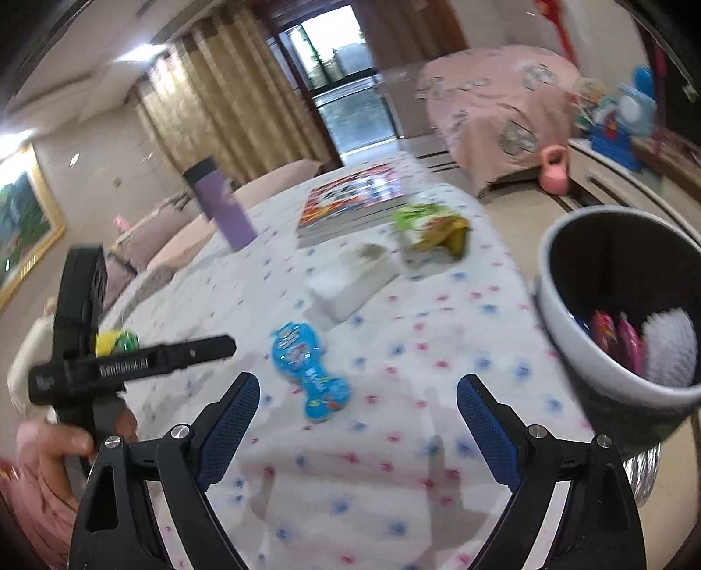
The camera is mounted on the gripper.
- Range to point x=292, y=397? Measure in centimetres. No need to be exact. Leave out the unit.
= 20
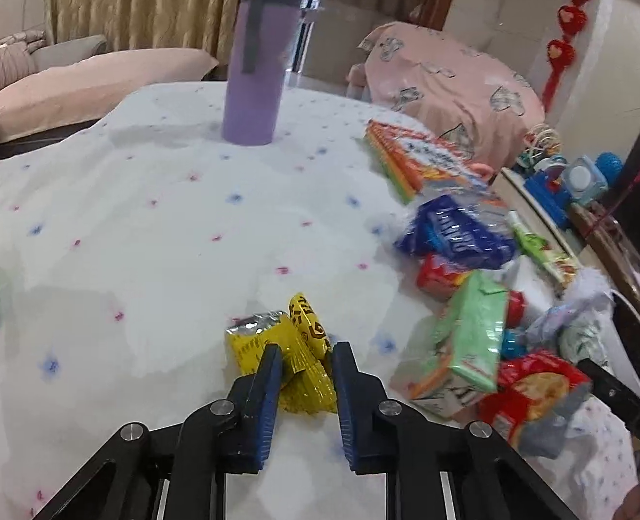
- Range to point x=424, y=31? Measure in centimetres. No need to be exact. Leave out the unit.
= 153
